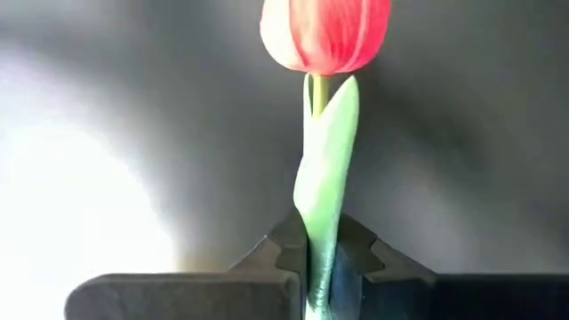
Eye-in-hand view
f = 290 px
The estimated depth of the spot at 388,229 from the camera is 15.5 centimetres.
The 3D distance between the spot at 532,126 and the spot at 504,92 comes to 2.2 centimetres.
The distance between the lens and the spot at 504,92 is 13.3 centimetres.
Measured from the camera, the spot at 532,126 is 13.4 centimetres away.
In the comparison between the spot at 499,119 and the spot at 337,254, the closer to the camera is the spot at 337,254.
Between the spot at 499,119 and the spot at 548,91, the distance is 2.2 centimetres.
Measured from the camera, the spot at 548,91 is 12.9 centimetres away.
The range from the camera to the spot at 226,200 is 15.7 centimetres.
